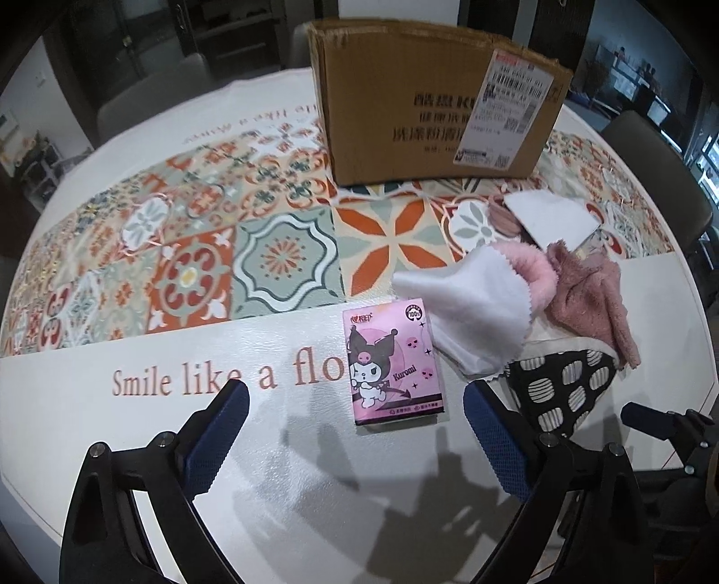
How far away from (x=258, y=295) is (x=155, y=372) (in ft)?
0.370

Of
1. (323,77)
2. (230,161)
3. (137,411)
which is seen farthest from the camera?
(230,161)

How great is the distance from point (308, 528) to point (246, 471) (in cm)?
5.7

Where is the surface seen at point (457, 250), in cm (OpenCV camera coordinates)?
(8.4, -4.6, 21.7)

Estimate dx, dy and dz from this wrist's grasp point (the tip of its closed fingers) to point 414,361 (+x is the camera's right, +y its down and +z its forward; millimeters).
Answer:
(33, -3, 23)

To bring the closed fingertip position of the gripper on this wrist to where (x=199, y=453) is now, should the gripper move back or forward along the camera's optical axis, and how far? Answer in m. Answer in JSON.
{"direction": "back", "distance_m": 0.065}

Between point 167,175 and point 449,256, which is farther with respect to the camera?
point 167,175

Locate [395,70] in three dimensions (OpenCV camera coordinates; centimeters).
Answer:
(2.8, -16.6, 14.1)

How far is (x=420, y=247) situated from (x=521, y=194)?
0.406 ft

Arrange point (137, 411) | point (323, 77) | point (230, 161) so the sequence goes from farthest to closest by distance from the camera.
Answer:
1. point (230, 161)
2. point (137, 411)
3. point (323, 77)

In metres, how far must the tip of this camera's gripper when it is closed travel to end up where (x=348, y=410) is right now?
0.051

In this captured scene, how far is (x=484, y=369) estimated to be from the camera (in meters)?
0.166

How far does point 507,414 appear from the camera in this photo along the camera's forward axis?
8.0 centimetres

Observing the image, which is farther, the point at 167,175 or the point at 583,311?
the point at 167,175

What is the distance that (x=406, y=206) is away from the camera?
0.238 m

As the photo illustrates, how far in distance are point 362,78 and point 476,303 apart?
0.557 feet

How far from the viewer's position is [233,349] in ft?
0.614

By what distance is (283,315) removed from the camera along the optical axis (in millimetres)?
197

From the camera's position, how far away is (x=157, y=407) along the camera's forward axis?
16.7cm

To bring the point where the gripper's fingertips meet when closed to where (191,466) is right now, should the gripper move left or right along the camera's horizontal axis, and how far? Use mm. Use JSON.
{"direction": "left", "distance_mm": 47}

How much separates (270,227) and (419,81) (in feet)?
0.581

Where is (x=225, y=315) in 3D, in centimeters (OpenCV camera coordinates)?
(-10.2, 0.8, 19.8)

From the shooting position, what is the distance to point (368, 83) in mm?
149

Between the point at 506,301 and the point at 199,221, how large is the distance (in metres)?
0.279

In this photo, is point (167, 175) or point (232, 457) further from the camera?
point (167, 175)

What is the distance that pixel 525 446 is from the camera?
0.063 m

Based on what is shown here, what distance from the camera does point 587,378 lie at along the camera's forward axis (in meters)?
0.132
